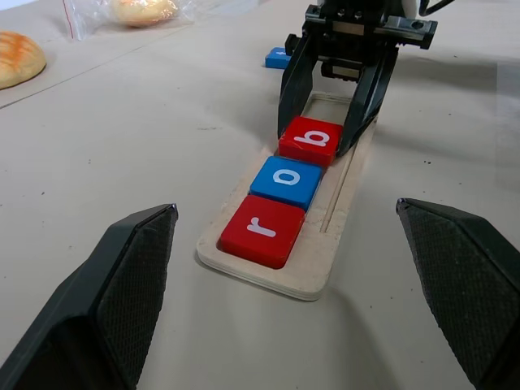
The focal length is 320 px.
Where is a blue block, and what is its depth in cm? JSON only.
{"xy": [286, 180], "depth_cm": 14.9}
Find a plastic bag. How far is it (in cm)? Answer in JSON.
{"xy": [87, 15], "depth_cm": 36.4}
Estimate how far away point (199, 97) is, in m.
0.237
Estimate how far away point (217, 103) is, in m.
0.229
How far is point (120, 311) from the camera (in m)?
0.062
